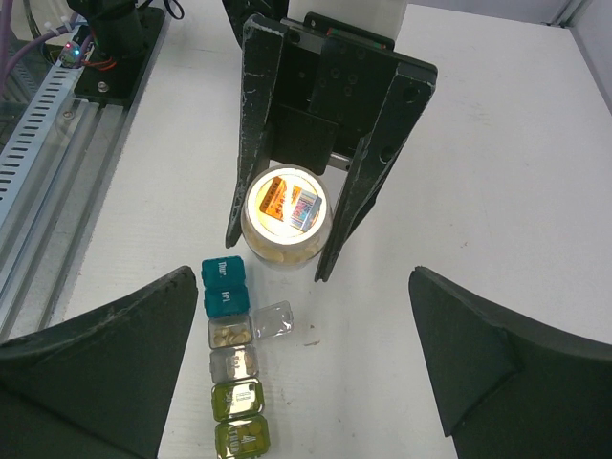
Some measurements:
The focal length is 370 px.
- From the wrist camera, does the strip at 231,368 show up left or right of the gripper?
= left
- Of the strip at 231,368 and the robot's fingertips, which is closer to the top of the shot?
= the robot's fingertips
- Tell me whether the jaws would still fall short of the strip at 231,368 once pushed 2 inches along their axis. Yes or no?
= no
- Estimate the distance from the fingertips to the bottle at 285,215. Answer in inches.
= 1.3
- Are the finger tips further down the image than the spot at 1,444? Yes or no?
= no
